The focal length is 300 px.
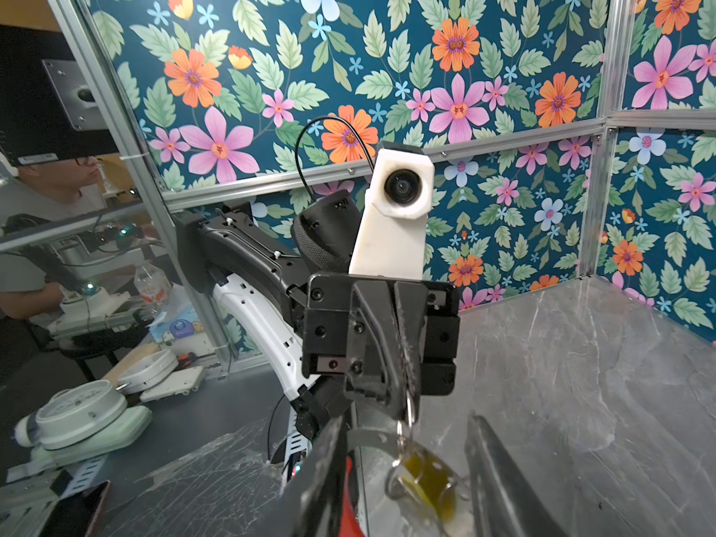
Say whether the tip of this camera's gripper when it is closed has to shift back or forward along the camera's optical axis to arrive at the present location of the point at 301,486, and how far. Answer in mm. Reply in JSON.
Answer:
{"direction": "back", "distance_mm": 25}

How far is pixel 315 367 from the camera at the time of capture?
0.671 ft

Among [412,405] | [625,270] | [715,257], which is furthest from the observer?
[625,270]

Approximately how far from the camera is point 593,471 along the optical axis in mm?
396

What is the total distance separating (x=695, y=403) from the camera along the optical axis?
0.425 metres

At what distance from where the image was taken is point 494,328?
68.9cm

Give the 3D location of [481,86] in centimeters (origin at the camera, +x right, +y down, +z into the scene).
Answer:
(27.9, -38.3, 62.7)

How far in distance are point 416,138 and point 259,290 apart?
0.477 meters

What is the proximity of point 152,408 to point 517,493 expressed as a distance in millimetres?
843

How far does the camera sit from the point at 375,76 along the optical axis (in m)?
0.611

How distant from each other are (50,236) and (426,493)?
84.1 centimetres

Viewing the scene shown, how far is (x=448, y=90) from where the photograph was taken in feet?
2.057

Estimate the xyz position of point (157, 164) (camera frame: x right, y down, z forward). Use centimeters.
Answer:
(-37.7, -19.1, 64.6)

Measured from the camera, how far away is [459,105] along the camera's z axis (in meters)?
0.641

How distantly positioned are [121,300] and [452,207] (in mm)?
1151

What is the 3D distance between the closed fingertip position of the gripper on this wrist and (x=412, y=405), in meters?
0.022

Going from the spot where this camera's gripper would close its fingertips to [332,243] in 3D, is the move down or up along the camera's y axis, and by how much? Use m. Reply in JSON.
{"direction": "up", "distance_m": 0.068}

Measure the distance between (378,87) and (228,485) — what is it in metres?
0.728

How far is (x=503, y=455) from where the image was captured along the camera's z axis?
72mm

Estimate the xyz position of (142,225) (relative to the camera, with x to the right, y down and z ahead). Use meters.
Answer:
(-0.469, -0.092, 0.759)

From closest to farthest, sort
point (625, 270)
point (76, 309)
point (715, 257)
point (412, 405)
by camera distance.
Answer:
point (412, 405) → point (715, 257) → point (625, 270) → point (76, 309)

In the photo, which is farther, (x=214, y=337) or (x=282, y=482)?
(x=214, y=337)

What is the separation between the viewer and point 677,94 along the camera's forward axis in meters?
0.500

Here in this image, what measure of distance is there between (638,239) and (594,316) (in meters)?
0.218

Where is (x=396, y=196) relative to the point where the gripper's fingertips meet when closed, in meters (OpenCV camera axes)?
(0.010, -0.089, 0.086)

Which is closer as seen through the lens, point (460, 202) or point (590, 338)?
point (590, 338)

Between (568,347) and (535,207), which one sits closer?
(568,347)
